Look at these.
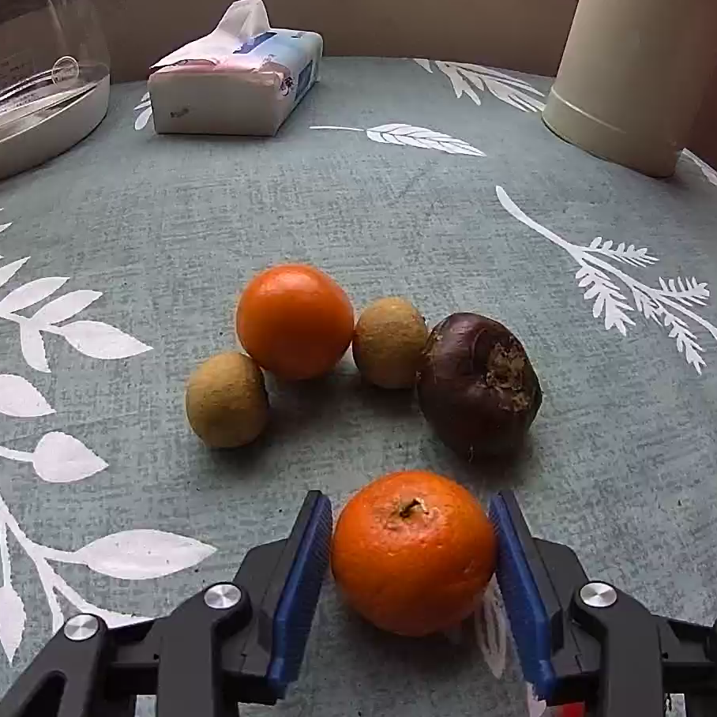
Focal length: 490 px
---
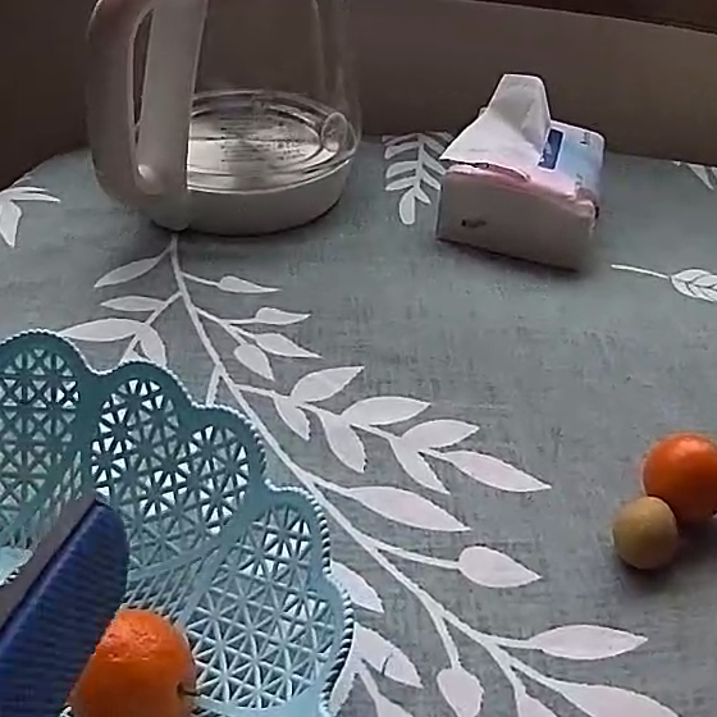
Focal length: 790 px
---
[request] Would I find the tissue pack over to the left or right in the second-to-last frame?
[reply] left
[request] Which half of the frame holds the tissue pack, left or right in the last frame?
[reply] right
